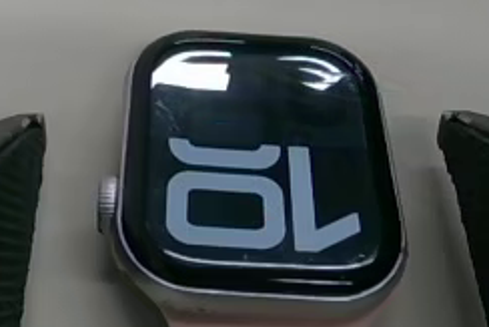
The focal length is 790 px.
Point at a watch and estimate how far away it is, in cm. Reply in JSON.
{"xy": [251, 209], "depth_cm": 9.8}
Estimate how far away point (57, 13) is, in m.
0.126
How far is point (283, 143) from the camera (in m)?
0.104
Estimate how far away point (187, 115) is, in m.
0.106
